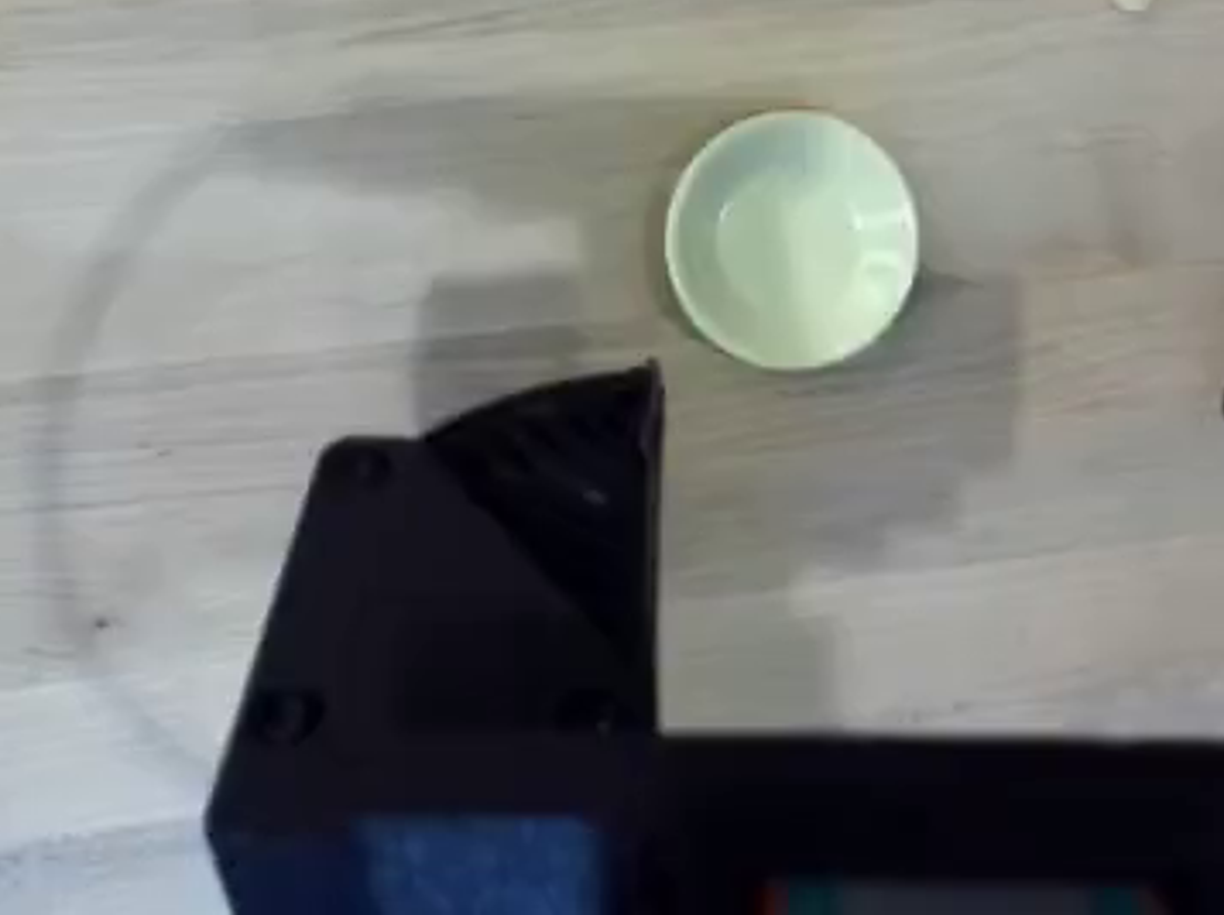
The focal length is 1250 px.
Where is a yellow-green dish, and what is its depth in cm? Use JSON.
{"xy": [790, 238], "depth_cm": 39.3}
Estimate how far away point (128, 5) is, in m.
0.370
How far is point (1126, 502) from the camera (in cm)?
41.6
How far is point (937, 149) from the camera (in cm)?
40.3
